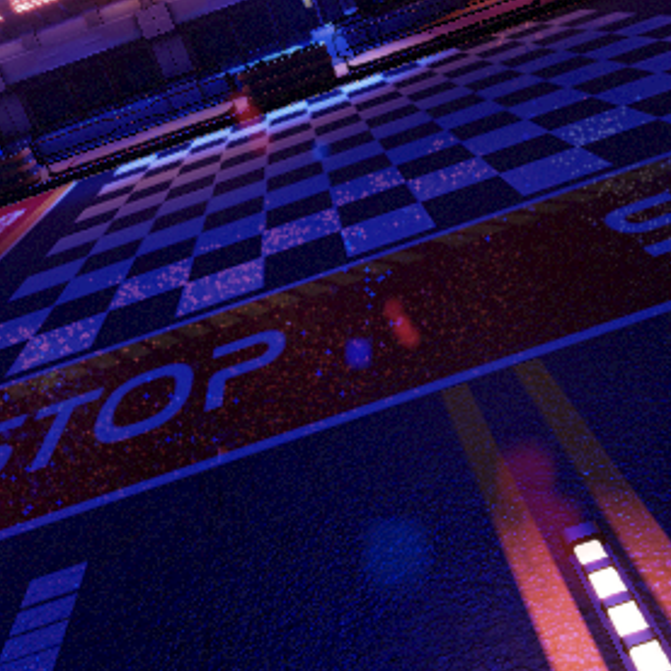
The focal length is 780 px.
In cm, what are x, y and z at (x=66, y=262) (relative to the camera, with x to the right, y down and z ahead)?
(-392, -112, 1125)

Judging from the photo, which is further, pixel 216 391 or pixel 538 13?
pixel 538 13

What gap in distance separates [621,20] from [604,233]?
31.2 ft

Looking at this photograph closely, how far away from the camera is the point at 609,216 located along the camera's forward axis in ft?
21.0

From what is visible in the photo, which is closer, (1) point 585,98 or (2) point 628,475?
(2) point 628,475

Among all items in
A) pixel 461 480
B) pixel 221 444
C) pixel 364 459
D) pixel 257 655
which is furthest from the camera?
pixel 221 444

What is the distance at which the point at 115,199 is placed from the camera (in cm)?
1436

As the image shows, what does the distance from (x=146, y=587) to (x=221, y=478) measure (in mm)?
848

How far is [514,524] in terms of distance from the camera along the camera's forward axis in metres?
3.80

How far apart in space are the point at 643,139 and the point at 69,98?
18586mm

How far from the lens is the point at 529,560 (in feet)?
11.8

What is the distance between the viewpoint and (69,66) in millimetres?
21167

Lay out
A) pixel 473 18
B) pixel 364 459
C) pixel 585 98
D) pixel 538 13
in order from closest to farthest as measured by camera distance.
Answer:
pixel 364 459, pixel 585 98, pixel 538 13, pixel 473 18

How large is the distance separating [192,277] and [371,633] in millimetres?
5789

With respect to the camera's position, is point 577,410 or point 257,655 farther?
point 577,410

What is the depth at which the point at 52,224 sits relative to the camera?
14288 mm

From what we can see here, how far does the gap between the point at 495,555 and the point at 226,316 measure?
4.22 meters

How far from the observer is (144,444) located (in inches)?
224

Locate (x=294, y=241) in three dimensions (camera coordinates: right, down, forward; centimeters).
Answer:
(-46, -111, 863)

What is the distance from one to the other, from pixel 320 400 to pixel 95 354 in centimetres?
313

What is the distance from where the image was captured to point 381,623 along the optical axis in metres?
3.57

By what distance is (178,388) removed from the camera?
6.31 metres

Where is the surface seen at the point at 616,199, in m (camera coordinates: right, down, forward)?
(2.45, -1.22, 6.66)
